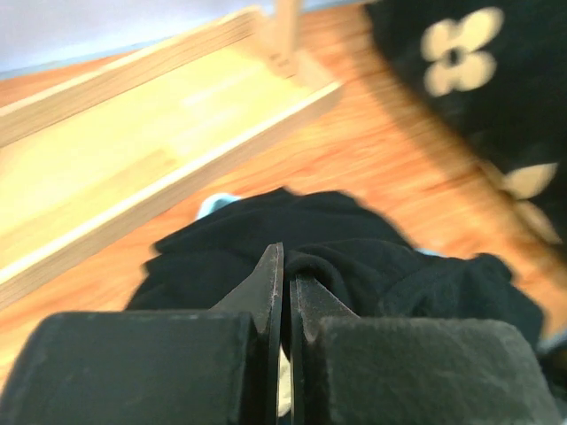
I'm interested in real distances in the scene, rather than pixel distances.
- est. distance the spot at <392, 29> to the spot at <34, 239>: 60.4 cm
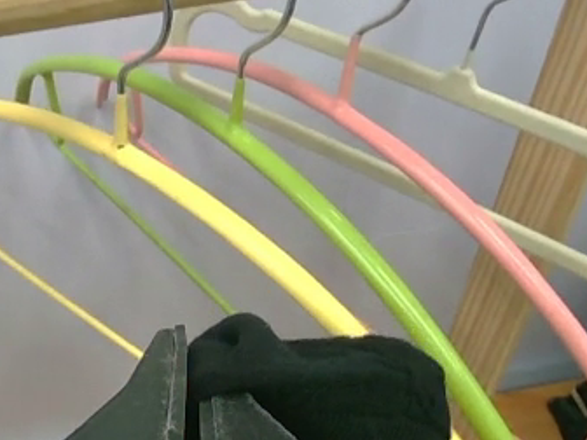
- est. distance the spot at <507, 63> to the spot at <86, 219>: 36.2 cm
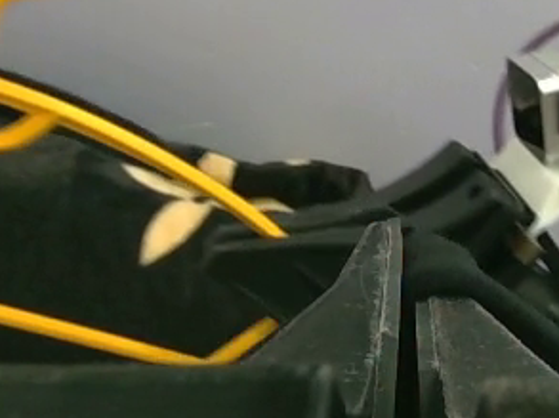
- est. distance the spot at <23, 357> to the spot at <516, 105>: 39.4 cm
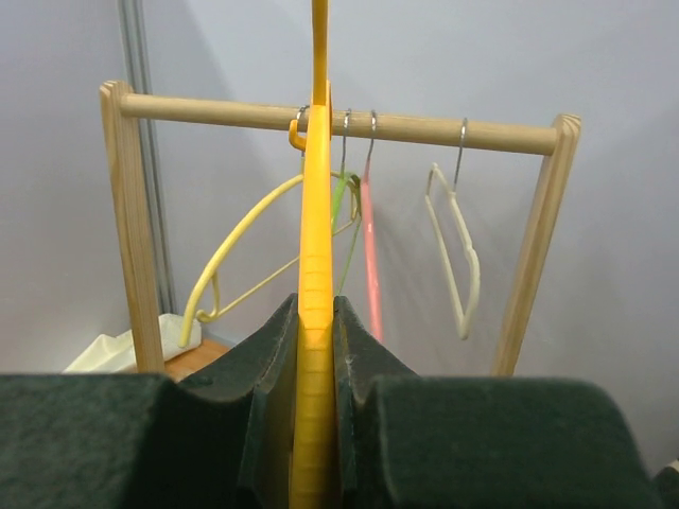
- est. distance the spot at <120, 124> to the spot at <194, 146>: 35.0 cm
